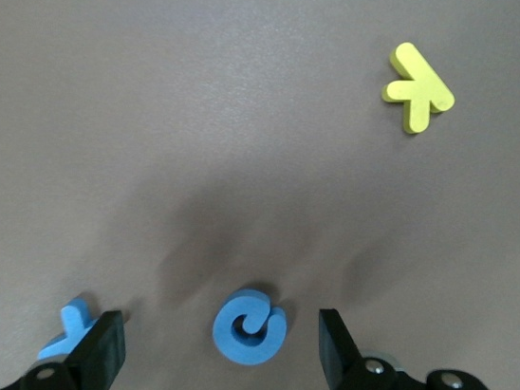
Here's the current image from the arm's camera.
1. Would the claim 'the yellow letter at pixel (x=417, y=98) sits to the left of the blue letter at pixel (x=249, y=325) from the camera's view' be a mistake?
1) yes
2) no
1) yes
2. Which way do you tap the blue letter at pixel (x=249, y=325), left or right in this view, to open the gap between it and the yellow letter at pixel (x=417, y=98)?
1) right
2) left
2) left
